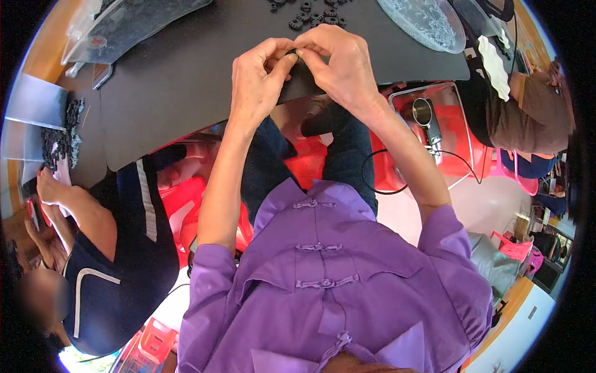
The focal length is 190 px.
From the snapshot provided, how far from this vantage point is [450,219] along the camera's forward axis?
19.4 centimetres

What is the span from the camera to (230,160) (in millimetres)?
219

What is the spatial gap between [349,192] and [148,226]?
591 millimetres

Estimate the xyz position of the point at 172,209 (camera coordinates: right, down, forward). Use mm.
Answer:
(-517, 140, 712)

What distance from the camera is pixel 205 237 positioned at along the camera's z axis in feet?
0.85

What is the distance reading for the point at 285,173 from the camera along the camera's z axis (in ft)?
1.63

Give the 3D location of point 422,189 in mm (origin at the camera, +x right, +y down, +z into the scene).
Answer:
(198, 18, 235)

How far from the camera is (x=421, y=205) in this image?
259mm

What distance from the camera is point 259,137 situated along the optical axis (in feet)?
1.68

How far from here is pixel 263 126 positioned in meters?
0.53

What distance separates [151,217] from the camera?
1.555 feet

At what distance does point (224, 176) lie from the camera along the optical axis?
22.9 cm

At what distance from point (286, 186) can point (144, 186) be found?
1.551ft

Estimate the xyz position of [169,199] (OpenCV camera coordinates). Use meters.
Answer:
(-0.580, 0.106, 0.782)
